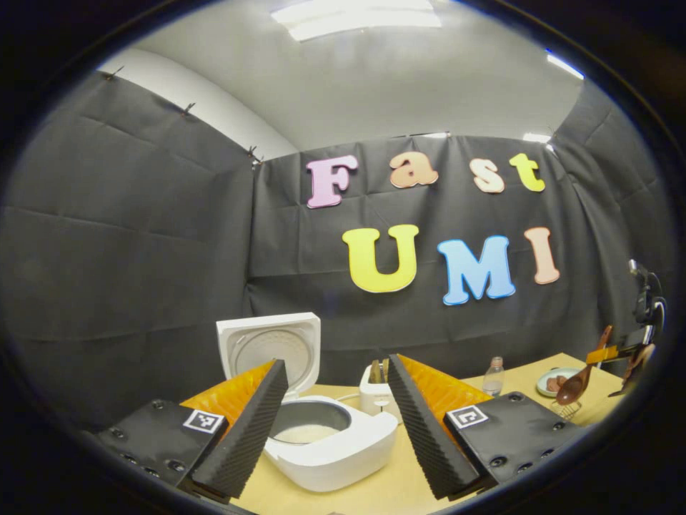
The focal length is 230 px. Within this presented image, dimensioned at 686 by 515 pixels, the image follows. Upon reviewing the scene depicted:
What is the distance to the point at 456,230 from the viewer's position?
0.96m

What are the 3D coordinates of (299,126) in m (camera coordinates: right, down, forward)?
(-0.543, -1.937, 2.474)

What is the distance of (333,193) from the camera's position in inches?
45.29

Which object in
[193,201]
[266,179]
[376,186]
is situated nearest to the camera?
[193,201]

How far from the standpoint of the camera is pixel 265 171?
51.81 inches

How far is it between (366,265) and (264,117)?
2.56 meters

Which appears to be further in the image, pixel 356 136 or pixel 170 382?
pixel 356 136

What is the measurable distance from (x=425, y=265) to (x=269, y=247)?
77.7cm

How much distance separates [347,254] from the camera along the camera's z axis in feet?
3.44

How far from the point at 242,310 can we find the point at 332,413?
2.632ft

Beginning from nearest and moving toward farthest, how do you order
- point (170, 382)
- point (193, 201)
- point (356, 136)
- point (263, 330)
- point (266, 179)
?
1. point (263, 330)
2. point (170, 382)
3. point (193, 201)
4. point (266, 179)
5. point (356, 136)

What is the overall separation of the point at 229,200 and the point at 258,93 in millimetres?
1813

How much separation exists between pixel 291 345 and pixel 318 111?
278.0 centimetres

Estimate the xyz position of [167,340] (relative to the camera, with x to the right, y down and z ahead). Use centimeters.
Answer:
(-65.8, 35.4, 61.9)

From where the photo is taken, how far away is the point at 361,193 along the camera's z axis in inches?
43.87

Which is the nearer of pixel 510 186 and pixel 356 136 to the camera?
pixel 510 186

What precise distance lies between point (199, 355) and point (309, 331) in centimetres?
62.9

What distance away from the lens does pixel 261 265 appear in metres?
1.13

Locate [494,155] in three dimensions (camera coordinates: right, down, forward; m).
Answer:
(0.887, -0.672, 0.990)

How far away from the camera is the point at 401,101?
6.264 ft

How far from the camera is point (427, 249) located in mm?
980

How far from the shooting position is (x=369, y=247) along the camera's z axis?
40.57 inches
